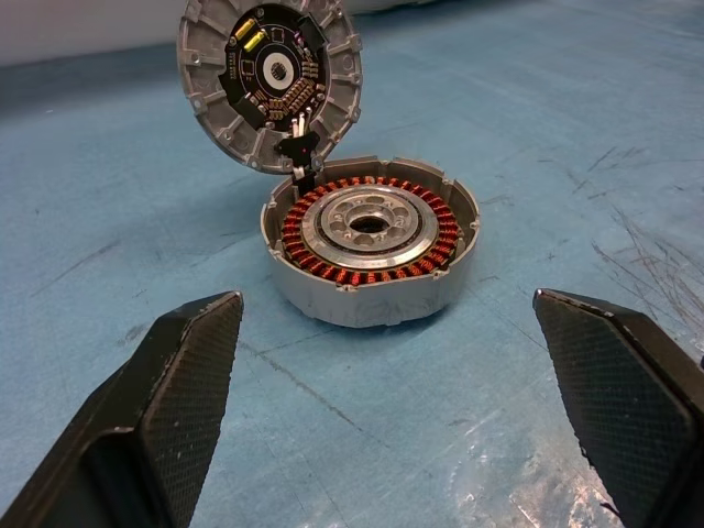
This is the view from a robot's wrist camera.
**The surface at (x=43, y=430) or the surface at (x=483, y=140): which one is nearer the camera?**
the surface at (x=43, y=430)

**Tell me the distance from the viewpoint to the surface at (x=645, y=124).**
31.7 cm

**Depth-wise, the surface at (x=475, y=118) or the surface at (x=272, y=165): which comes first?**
the surface at (x=272, y=165)

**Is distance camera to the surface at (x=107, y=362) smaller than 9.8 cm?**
no

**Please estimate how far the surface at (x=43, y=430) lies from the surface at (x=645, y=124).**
40.4 cm

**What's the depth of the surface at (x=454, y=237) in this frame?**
19.2 cm

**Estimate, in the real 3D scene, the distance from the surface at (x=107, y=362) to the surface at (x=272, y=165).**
11.3 cm

